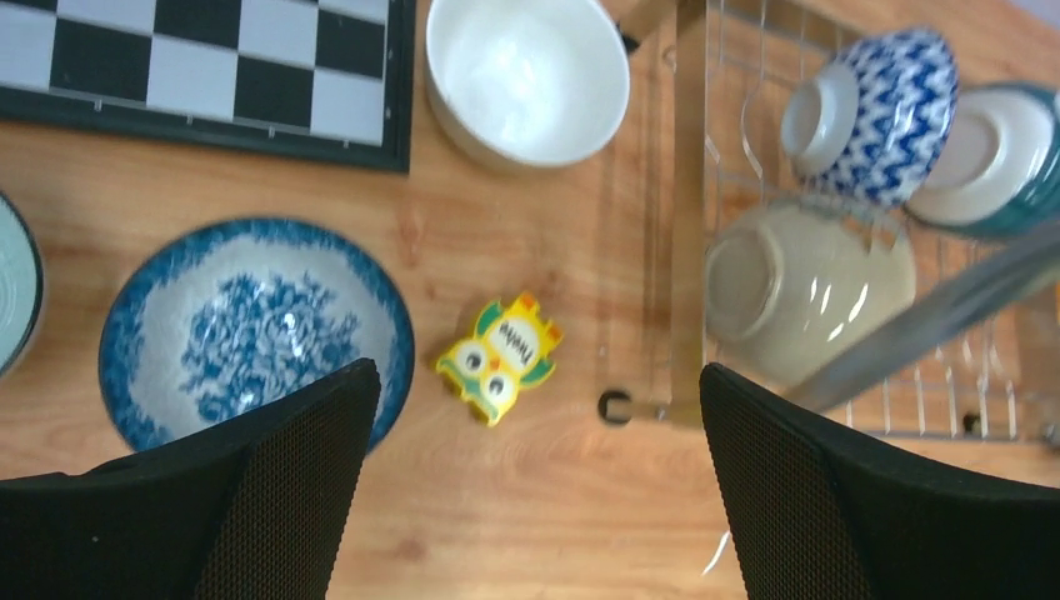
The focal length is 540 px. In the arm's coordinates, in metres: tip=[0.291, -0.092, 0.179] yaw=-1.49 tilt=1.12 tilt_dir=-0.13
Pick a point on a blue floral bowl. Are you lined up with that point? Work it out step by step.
Blue floral bowl: at (263, 303)
Where the gripper would land if lowered straight down: (421, 392)
Offset right in the image ≈ -0.083 m
Offset up in the image ≈ 0.040 m
Image right, in the arm's axes = (cos(yaw), sin(yaw)) = (cos(-1.49), sin(-1.49)) = (0.081, -0.997)
Image up, in the arm's axes = (-sin(yaw), cos(yaw)) = (0.997, 0.081)
Move = offset right · image right + offset up · image up = -0.083 · (0.081, -0.997) + 0.040 · (0.997, 0.081) = (0.033, 0.086) m
Goal = tip + move = (0.291, -0.092) + (0.033, 0.086) = (0.324, -0.006) m
Distance to move = √(0.033² + 0.086²) = 0.092 m
Lined up (within 0.02 m)? 0.092 ≥ 0.02, so no
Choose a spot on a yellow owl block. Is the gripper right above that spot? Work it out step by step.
Yellow owl block: at (495, 363)
Where the gripper would land if lowered straight down: (421, 392)
Offset right in the image ≈ 0.036 m
Offset up in the image ≈ 0.017 m
Image right, in the arm's axes = (cos(yaw), sin(yaw)) = (cos(-1.49), sin(-1.49)) = (0.081, -0.997)
Image up, in the arm's axes = (-sin(yaw), cos(yaw)) = (0.997, 0.081)
Move = offset right · image right + offset up · image up = 0.036 · (0.081, -0.997) + 0.017 · (0.997, 0.081) = (0.020, -0.035) m
Goal = tip + move = (0.291, -0.092) + (0.020, -0.035) = (0.311, -0.127) m
Distance to move = √(0.020² + (-0.035)²) = 0.040 m
Lined up (within 0.02 m)? 0.040 ≥ 0.02, so no
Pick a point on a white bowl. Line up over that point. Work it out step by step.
White bowl: at (528, 65)
Where the gripper would land if lowered straight down: (421, 392)
Offset right in the image ≈ 0.048 m
Offset up in the image ≈ 0.202 m
Image right, in the arm's axes = (cos(yaw), sin(yaw)) = (cos(-1.49), sin(-1.49)) = (0.081, -0.997)
Image up, in the arm's axes = (-sin(yaw), cos(yaw)) = (0.997, 0.081)
Move = offset right · image right + offset up · image up = 0.048 · (0.081, -0.997) + 0.202 · (0.997, 0.081) = (0.205, -0.031) m
Goal = tip + move = (0.291, -0.092) + (0.205, -0.031) = (0.496, -0.123) m
Distance to move = √(0.205² + (-0.031)²) = 0.207 m
Lined up before the move (within 0.02 m)? 0.207 ≥ 0.02, so no
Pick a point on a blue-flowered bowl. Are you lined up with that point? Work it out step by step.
Blue-flowered bowl: at (866, 113)
Where the gripper would land if lowered straight down: (421, 392)
Offset right in the image ≈ 0.219 m
Offset up in the image ≈ 0.160 m
Image right, in the arm's axes = (cos(yaw), sin(yaw)) = (cos(-1.49), sin(-1.49)) = (0.081, -0.997)
Image up, in the arm's axes = (-sin(yaw), cos(yaw)) = (0.997, 0.081)
Move = offset right · image right + offset up · image up = 0.219 · (0.081, -0.997) + 0.160 · (0.997, 0.081) = (0.177, -0.205) m
Goal = tip + move = (0.291, -0.092) + (0.177, -0.205) = (0.468, -0.297) m
Distance to move = √(0.177² + (-0.205)²) = 0.271 m
Lined up (within 0.02 m)? 0.271 ≥ 0.02, so no
